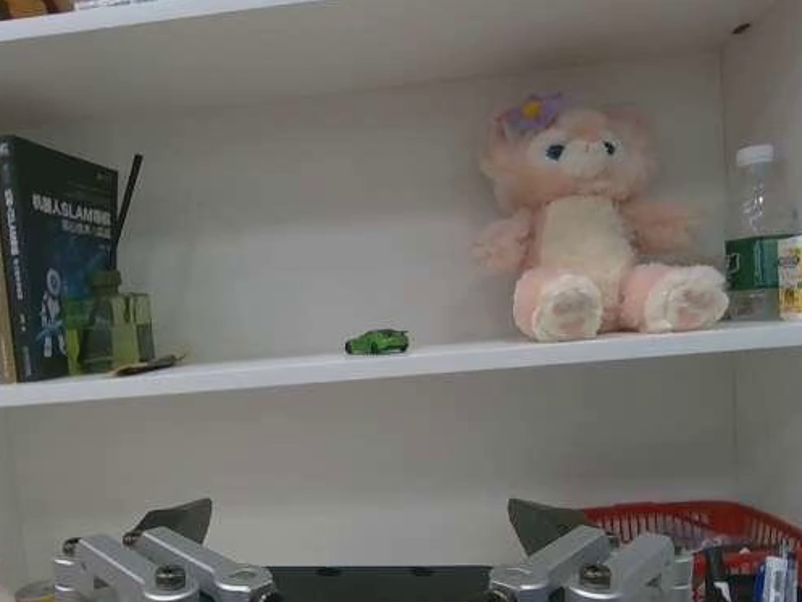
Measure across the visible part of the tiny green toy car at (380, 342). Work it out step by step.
Actual span ≈ 6.8 cm
Edge pixels: (347, 342), (409, 342)
Apparent span = 409 − 347 = 62 px
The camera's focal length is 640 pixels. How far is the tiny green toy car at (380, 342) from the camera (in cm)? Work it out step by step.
Depth = focal length × actual span ÷ apparent span = 640 × 6.8 ÷ 62 = 70.2 cm
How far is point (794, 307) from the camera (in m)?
0.60
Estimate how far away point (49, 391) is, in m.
0.62
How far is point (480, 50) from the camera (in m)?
0.70
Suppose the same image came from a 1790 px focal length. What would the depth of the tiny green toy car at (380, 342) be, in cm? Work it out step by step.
Depth = focal length × actual span ÷ apparent span = 1790 × 6.8 ÷ 62 = 196.3 cm
